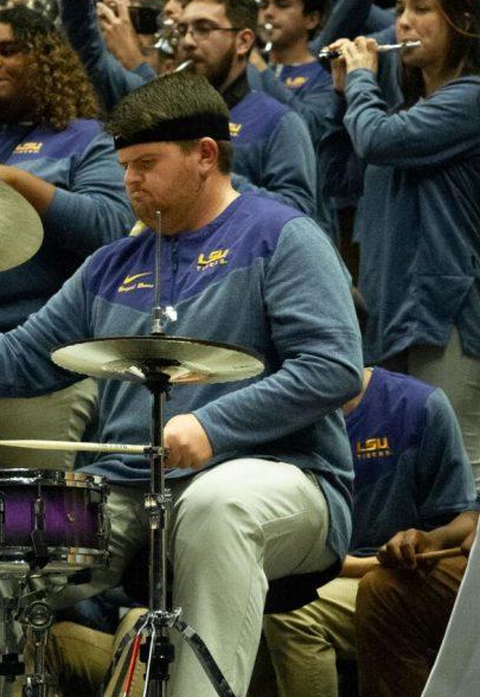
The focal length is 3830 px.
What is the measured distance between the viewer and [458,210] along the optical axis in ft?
36.1

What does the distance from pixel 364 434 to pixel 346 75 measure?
2628 mm

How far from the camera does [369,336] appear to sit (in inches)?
435

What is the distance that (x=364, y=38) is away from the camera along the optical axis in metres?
11.8

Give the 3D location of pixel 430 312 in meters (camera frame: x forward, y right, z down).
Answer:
(10.68, 0.53, -0.10)

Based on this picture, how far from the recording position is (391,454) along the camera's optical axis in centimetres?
925

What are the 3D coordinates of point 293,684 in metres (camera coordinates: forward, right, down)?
(8.51, 0.12, 0.75)

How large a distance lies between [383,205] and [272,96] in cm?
110

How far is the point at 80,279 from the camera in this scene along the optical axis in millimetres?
8641

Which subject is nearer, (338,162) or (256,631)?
(256,631)

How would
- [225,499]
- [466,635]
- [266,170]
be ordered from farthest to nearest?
[266,170] → [225,499] → [466,635]

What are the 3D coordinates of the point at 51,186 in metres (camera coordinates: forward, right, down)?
(9.69, -0.48, -0.41)

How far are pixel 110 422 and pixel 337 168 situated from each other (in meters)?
4.47

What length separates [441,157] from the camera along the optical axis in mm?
10845

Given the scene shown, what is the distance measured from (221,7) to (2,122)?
101 cm

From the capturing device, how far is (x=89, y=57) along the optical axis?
38.7 ft

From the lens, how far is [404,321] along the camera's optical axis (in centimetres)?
1075

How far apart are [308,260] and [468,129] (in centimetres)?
291

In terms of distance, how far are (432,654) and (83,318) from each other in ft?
4.11

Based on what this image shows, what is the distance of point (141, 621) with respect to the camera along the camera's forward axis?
6.87 meters

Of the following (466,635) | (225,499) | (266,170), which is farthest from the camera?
(266,170)

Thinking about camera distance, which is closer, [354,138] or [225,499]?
[225,499]
